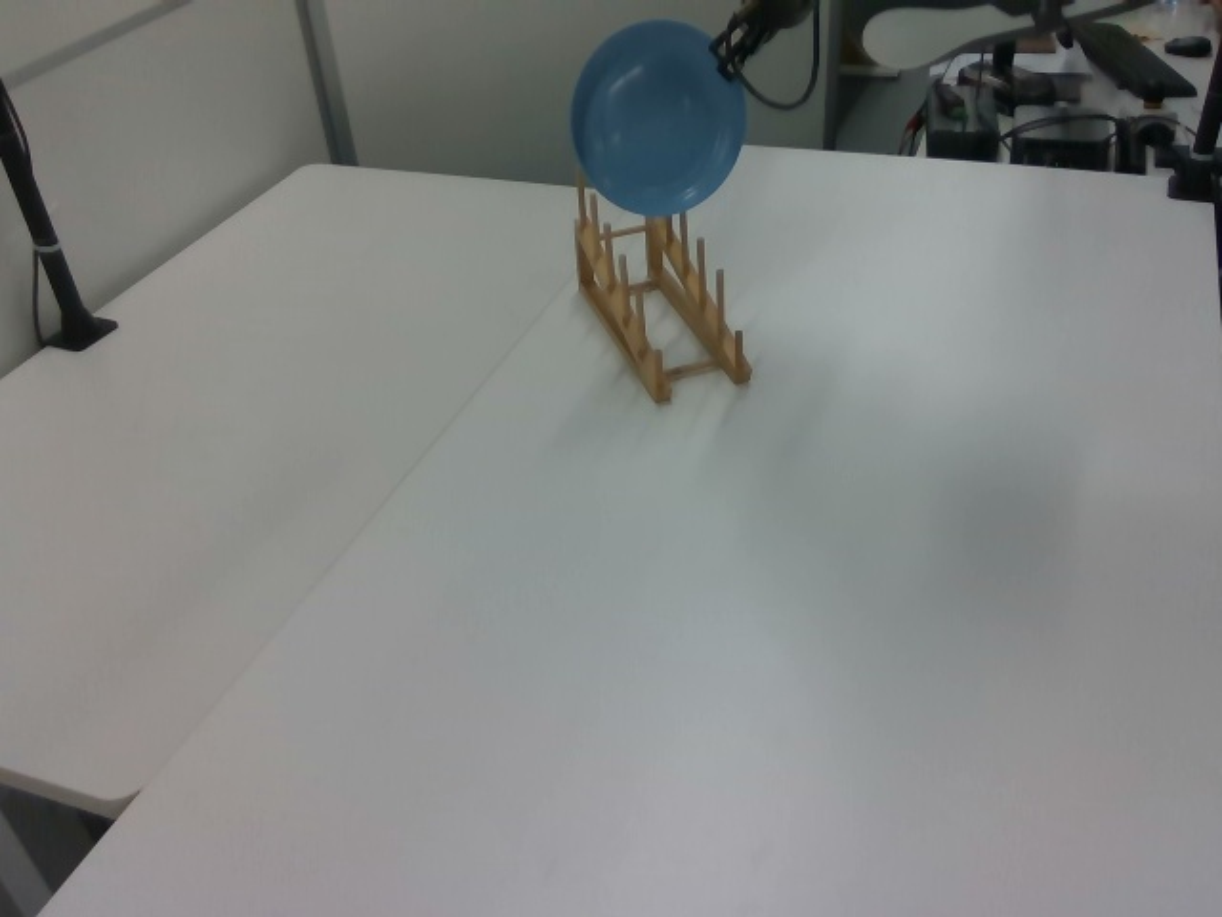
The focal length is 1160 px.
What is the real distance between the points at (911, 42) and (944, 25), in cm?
2.8
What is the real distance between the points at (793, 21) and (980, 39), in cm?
22.7
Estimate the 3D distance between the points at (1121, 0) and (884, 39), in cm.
17.7
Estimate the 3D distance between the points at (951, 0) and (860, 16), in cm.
7.5
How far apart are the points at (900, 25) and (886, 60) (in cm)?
3.8
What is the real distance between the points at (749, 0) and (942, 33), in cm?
23.4
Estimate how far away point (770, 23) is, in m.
1.113
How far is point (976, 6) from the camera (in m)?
0.912
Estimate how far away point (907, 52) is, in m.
0.956
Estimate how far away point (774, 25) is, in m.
1.115
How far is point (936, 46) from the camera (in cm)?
94.9
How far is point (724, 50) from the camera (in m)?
1.145
